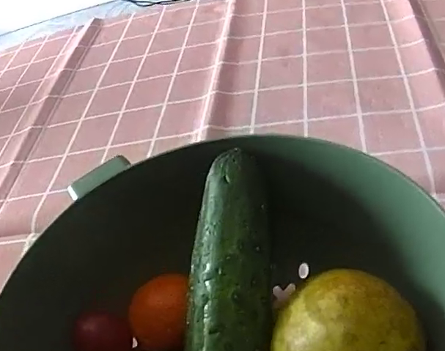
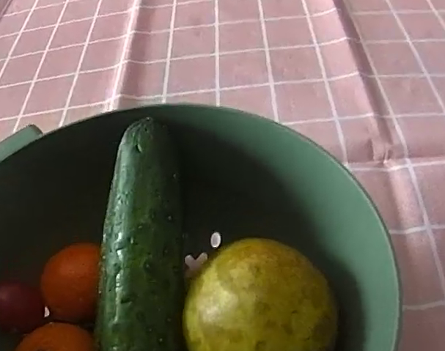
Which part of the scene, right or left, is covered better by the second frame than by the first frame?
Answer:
right
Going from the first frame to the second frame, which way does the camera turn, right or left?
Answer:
right
